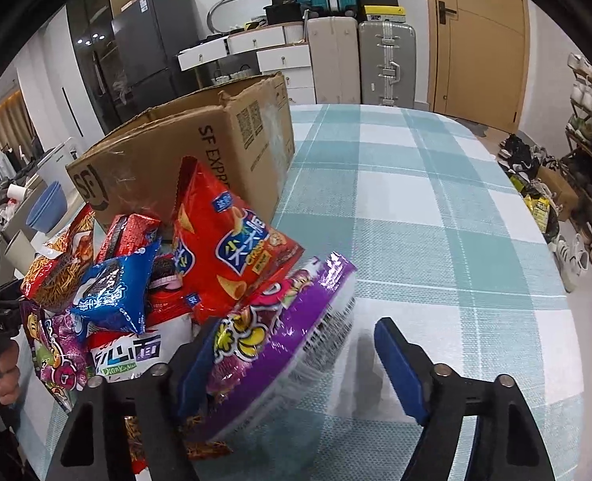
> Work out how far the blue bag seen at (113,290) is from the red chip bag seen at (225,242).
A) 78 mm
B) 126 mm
A
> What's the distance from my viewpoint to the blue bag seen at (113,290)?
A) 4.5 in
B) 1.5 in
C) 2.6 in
A
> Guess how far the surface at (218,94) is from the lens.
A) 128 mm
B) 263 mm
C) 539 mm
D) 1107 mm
B
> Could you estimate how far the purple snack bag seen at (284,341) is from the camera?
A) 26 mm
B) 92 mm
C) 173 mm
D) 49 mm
B
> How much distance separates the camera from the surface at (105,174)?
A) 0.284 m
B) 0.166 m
B
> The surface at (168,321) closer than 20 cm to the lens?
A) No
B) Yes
B
